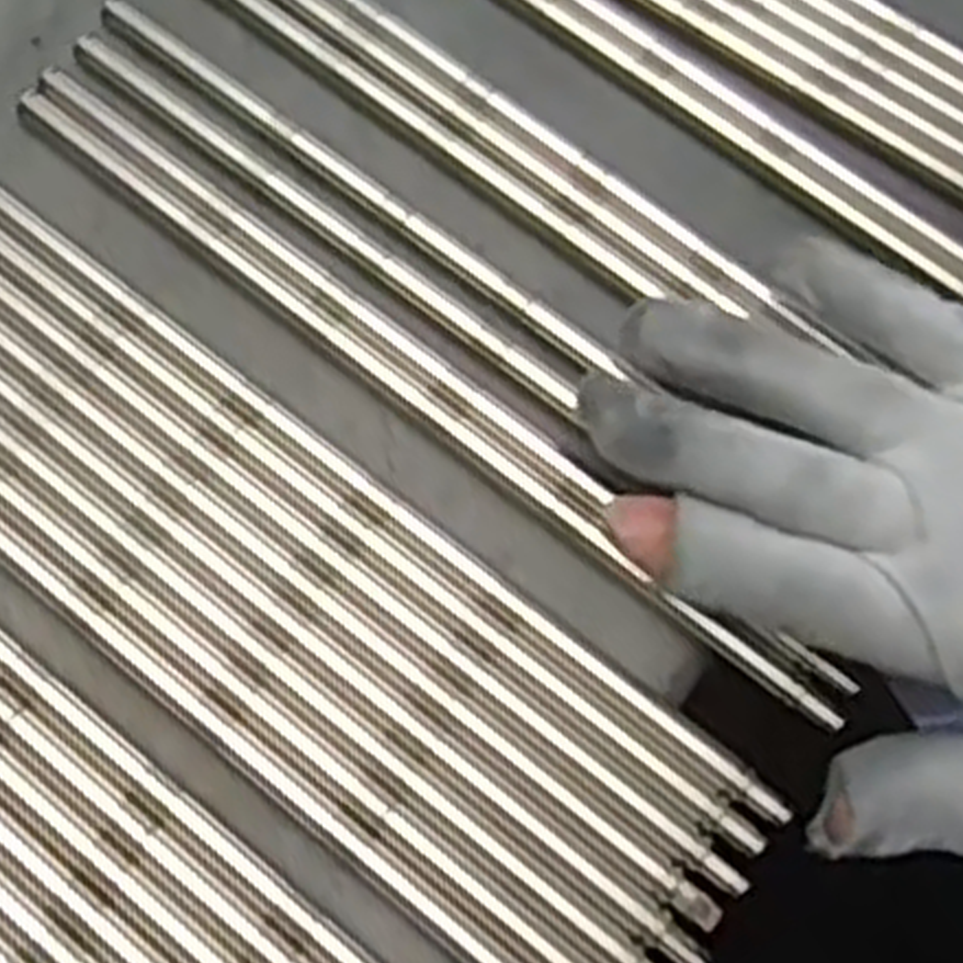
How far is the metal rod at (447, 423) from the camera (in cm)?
31.6
